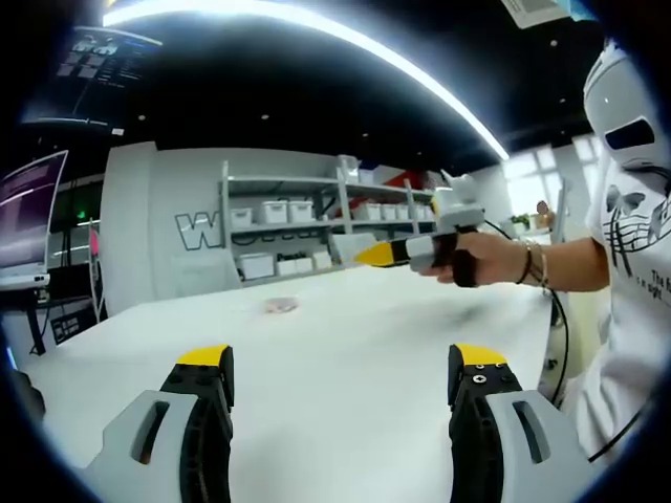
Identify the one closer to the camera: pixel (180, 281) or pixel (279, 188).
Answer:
Pixel (180, 281) is in front.
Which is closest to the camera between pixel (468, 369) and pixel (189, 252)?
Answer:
Pretty sure it's pixel (468, 369).
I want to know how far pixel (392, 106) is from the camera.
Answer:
Pixel (392, 106) sits about 8.6 feet away.
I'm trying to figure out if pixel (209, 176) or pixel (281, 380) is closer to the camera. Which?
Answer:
Pixel (281, 380) is closer.
